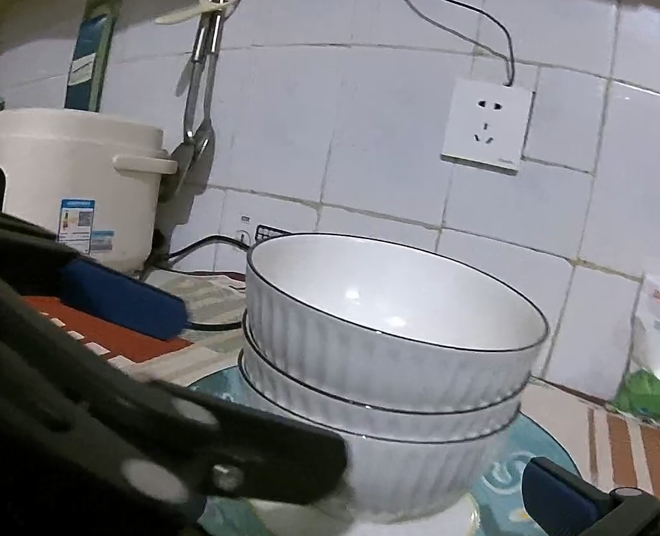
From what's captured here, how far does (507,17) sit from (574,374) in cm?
40.6

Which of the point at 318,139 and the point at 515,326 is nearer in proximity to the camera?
the point at 515,326

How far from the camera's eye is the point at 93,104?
0.774 meters

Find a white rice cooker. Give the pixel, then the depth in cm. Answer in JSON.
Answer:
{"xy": [75, 187], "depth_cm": 50.6}

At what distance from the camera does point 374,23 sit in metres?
0.549

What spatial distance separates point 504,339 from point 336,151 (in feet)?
1.421

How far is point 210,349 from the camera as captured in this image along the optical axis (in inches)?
16.58

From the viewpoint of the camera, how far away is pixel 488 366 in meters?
0.141

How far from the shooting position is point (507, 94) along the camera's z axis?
48.0 cm

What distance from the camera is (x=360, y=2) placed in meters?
0.553

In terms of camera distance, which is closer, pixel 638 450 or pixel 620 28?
pixel 638 450

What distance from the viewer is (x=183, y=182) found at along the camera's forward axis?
0.703 m

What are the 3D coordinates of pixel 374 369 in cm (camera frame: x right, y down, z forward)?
(1.3, 2.9, 14.0)

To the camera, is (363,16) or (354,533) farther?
(363,16)

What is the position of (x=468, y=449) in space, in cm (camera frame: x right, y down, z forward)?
(4.7, 6.1, 15.2)

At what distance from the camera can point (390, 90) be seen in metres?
0.547

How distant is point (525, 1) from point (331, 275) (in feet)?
1.452

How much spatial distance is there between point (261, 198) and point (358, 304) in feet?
1.422
